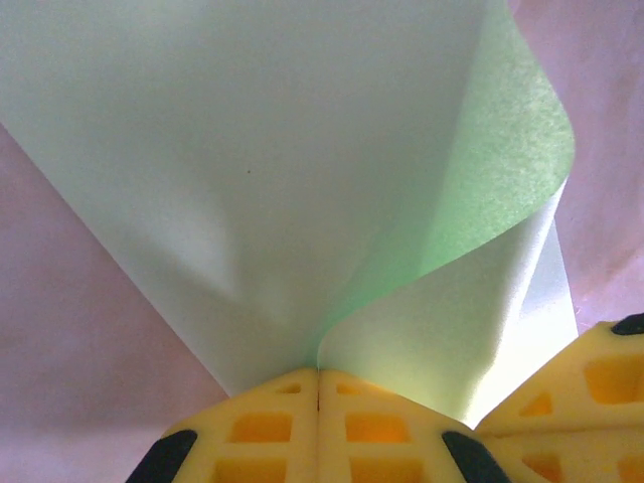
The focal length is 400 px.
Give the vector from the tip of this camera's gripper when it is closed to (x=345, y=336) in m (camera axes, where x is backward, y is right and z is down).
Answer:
(0.000, 0.006, -0.013)

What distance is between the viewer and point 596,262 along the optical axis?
4.99 inches

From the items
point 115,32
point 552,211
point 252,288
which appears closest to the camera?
point 115,32

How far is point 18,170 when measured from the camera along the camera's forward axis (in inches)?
2.41

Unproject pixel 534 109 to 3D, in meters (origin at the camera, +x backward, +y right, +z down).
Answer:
(-0.099, 0.056, -0.034)

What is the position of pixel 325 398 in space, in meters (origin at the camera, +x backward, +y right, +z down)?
(-0.075, 0.002, 0.029)

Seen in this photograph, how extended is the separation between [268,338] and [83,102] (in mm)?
56

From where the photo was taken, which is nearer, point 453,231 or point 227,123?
point 227,123

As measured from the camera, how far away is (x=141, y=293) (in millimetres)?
73

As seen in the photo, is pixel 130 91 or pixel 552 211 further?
pixel 552 211

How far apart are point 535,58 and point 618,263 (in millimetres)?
79

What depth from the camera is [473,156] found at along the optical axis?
0.096m

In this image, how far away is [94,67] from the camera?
0.202 ft

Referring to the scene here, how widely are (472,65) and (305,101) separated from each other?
0.042 meters

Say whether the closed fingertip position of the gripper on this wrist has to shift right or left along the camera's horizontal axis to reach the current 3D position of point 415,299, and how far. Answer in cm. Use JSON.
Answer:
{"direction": "right", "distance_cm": 2.4}

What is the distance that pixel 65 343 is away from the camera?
0.231 feet

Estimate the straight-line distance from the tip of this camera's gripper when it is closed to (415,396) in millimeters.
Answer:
31

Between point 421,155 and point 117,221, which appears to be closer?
point 117,221

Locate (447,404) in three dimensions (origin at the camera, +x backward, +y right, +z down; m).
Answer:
(-0.114, 0.038, 0.046)

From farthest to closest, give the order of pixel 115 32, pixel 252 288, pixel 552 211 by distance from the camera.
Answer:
1. pixel 552 211
2. pixel 252 288
3. pixel 115 32

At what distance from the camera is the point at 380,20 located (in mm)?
78

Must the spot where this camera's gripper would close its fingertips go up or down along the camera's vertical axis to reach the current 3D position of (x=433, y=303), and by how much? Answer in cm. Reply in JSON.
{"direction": "up", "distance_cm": 1.9}

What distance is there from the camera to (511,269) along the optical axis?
11.1 cm

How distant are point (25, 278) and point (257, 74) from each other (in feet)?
0.173

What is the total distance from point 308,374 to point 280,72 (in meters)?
0.062

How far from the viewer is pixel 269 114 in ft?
0.243

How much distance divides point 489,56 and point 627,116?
5.7 centimetres
